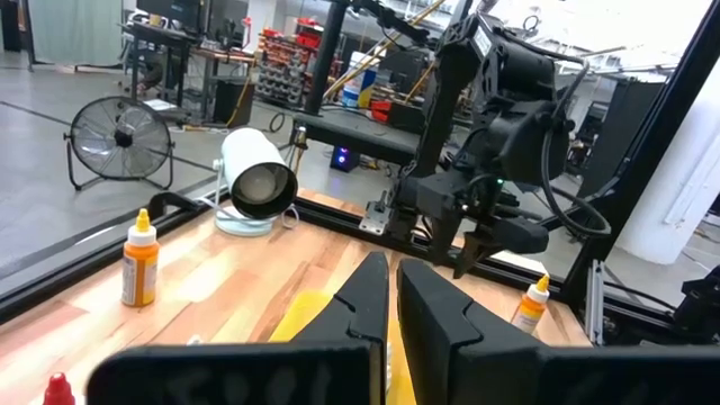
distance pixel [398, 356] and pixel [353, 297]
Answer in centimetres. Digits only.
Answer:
44.4
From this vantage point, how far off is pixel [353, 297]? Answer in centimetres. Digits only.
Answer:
7.4
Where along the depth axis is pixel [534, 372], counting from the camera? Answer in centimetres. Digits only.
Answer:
3.9
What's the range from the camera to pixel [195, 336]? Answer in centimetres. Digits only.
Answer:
42.6
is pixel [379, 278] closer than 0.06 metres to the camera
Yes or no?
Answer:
No
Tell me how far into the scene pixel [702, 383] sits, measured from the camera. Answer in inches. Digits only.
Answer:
1.4
